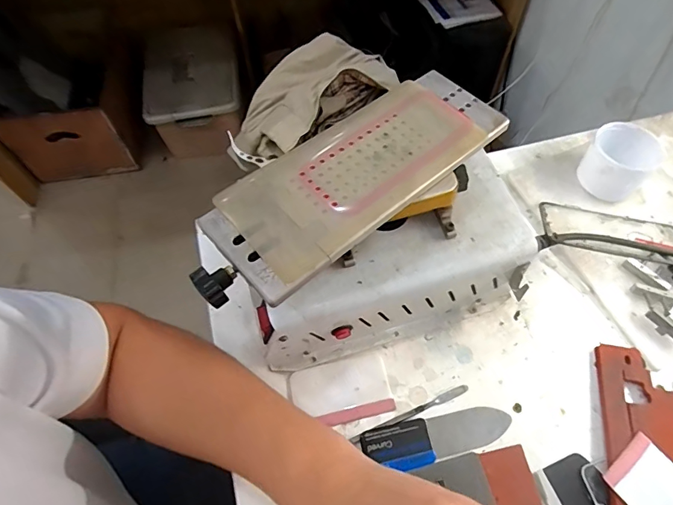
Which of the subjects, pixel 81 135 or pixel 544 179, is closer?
pixel 544 179

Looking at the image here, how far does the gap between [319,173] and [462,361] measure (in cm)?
20.4

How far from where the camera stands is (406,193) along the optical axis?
0.265 metres

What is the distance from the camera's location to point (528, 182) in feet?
1.441

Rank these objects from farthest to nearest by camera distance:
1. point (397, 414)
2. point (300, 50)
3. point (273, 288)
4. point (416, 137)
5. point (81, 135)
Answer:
1. point (81, 135)
2. point (300, 50)
3. point (397, 414)
4. point (416, 137)
5. point (273, 288)

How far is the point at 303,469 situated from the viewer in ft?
0.811

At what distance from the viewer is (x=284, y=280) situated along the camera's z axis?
240mm

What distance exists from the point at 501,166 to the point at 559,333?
195 mm

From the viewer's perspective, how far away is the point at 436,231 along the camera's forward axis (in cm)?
32.7

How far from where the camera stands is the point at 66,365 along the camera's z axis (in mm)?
296

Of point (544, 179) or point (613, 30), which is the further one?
point (613, 30)

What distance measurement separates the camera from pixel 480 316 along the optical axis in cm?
37.7

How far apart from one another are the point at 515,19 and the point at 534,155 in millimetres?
806

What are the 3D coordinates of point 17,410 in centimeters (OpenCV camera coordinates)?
(-18.4, 9.3, 26.7)

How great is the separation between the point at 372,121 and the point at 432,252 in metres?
0.104

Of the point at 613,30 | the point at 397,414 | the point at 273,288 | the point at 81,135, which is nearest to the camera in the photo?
the point at 273,288

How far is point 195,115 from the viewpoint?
129.1 centimetres

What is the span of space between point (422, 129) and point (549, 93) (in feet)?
2.538

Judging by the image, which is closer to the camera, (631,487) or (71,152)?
(631,487)

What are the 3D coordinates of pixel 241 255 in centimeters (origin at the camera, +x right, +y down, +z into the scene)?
(-5.3, 0.2, 25.2)

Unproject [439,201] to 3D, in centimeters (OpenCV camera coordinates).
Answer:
(6.9, -3.3, 28.0)

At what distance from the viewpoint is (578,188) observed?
17.14 inches

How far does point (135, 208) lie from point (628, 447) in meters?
1.422
